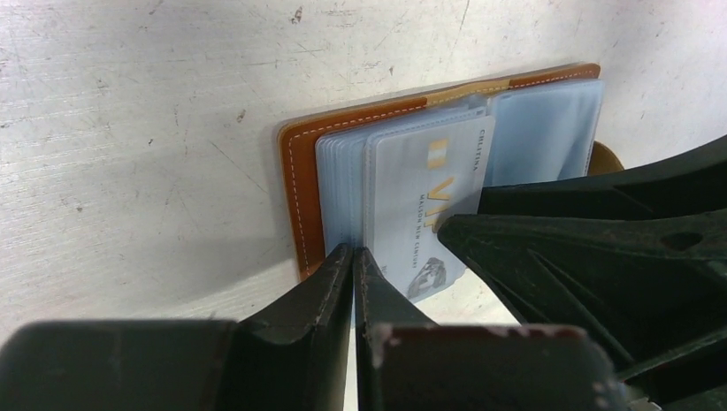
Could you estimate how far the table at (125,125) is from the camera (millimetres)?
104 mm.
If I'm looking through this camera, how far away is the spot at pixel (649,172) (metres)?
0.143 m.
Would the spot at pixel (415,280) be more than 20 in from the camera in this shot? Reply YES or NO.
NO.
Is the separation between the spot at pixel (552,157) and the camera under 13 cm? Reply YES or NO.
NO.
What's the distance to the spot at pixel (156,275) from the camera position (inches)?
5.1 in.
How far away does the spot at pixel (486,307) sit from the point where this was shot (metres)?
0.255 m.
